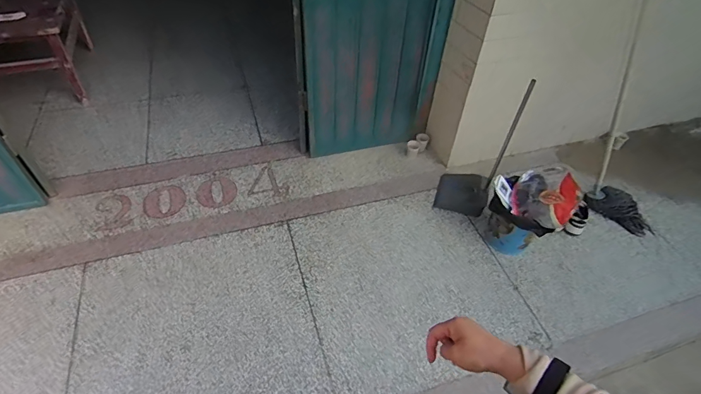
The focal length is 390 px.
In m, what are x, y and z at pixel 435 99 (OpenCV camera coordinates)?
(0.419, -0.481, 1.936)

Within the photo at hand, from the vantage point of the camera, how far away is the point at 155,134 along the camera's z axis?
7.036ft

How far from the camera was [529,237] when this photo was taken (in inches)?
67.56

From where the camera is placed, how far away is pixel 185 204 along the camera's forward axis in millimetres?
1817

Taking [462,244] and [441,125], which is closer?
[462,244]

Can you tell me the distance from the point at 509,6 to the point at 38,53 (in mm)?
2264

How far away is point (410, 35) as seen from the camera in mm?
1741

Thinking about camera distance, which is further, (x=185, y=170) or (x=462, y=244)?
(x=185, y=170)

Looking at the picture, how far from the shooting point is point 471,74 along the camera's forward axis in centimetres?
165.7

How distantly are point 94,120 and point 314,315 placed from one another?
1.67 meters

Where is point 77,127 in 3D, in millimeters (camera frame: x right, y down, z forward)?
(-1438, -365, 2073)

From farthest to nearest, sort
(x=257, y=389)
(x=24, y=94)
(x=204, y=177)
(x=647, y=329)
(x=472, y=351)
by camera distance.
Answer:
(x=24, y=94), (x=204, y=177), (x=647, y=329), (x=257, y=389), (x=472, y=351)

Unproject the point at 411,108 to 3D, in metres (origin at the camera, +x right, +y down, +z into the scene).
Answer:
(0.308, -0.448, 1.985)

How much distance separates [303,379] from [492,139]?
1382mm

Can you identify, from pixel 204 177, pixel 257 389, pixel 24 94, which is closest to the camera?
pixel 257 389

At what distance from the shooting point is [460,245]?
1707 millimetres

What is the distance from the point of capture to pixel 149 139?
2129 mm

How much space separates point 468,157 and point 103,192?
179.8 cm

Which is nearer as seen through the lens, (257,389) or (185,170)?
(257,389)

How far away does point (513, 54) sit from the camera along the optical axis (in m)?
1.67

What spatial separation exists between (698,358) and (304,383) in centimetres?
146.6

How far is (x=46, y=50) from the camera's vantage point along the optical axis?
200.0 centimetres

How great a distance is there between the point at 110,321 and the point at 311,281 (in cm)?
75.5
